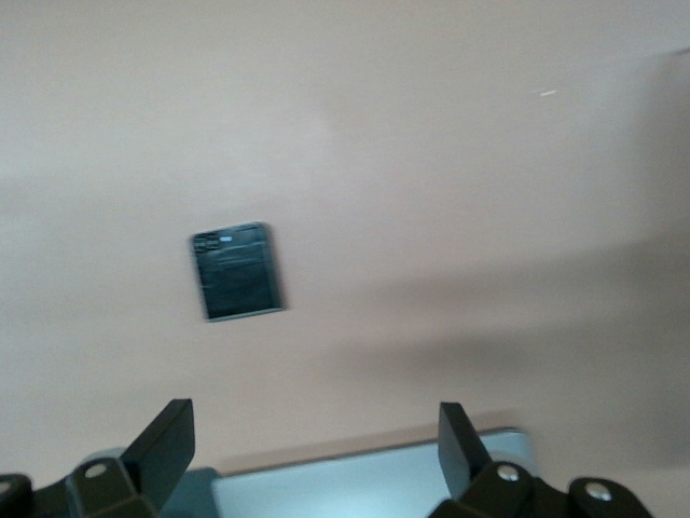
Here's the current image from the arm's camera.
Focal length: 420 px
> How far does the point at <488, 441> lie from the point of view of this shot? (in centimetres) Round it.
39 centimetres.
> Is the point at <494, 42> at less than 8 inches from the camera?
No.
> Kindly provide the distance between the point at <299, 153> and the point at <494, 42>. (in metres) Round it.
0.19 metres.
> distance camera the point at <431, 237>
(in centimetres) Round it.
38 centimetres.
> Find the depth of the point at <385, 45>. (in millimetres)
362 millimetres.
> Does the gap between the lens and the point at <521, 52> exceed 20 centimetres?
Yes.
